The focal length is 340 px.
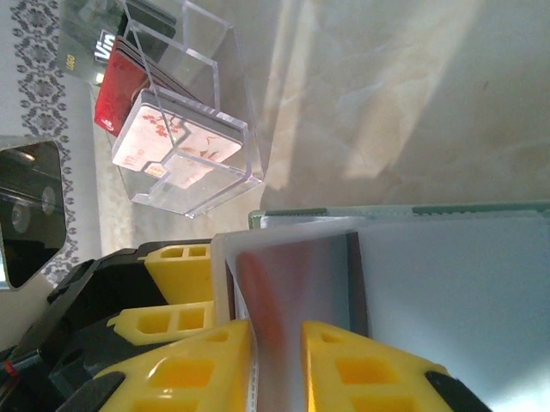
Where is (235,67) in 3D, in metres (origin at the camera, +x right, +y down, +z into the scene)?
(-0.023, -0.082, 0.195)

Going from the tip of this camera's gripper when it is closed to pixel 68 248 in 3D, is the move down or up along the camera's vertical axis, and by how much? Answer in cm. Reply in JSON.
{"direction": "down", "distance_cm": 4.1}

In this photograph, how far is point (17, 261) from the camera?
10.3 cm

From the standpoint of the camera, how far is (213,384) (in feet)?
0.197

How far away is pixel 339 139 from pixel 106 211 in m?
0.547

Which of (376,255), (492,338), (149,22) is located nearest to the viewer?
(492,338)

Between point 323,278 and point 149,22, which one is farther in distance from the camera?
point 149,22

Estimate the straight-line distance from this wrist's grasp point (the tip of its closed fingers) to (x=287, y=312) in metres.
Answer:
0.011

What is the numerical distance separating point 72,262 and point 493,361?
2.408 ft

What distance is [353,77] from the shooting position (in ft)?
0.419

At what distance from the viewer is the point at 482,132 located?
94 millimetres

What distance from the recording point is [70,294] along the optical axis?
0.134 meters

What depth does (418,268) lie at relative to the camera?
108 mm

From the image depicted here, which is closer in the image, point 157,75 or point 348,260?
point 348,260

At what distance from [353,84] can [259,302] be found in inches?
3.44

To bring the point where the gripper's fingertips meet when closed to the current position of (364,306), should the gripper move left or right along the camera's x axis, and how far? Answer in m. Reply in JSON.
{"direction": "right", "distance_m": 0.032}

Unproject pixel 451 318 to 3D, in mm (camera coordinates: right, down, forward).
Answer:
(53, 32, 100)

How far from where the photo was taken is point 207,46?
216mm

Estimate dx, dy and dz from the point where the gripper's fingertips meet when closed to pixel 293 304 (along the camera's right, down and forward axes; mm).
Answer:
(5, -6, 10)

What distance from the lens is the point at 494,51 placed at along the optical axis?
0.089 m

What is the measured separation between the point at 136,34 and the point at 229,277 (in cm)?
13.2

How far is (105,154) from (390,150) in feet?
1.746

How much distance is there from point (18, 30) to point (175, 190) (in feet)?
1.919

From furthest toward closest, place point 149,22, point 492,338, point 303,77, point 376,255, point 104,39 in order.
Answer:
point 104,39 → point 149,22 → point 303,77 → point 376,255 → point 492,338

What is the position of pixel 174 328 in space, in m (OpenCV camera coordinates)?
(-0.032, 0.037, 0.106)

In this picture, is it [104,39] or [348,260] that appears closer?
[348,260]

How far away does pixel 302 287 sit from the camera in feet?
0.343
